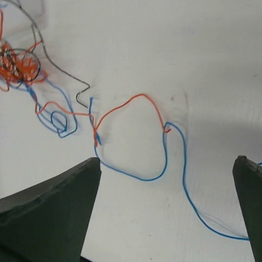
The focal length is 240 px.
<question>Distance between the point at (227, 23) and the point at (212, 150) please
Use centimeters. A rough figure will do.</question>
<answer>Around 13 centimeters.</answer>
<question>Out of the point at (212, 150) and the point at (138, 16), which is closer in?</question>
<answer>The point at (212, 150) is nearer the lens.</answer>
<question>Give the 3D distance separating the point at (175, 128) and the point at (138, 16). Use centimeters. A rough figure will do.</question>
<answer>My estimate is 14 centimeters.</answer>
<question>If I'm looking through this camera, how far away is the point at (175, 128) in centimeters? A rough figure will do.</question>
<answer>The point at (175, 128) sits about 25 centimeters away.</answer>
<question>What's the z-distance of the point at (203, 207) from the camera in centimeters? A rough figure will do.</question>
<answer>The camera is 24 centimeters from the point at (203, 207).</answer>
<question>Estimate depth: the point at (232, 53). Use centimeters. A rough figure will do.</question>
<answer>I'd estimate 22 centimeters.</answer>
